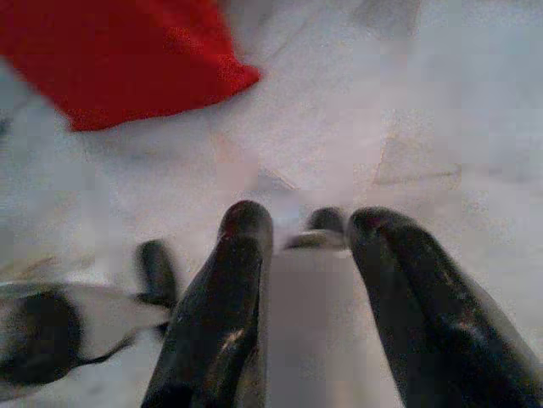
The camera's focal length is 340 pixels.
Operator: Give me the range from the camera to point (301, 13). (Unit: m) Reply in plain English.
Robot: Measured from the camera, point (301, 13) is 0.623m away.
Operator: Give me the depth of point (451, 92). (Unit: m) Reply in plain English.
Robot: The z-distance from the camera to point (451, 92) is 0.583m.
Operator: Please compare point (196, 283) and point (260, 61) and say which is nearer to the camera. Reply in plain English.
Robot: Between point (196, 283) and point (260, 61), the one closer to the camera is point (196, 283).
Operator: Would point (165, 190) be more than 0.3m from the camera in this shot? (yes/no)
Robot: Yes.
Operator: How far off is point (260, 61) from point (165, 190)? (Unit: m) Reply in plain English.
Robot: The distance separating point (165, 190) and point (260, 61) is roughly 0.302m.
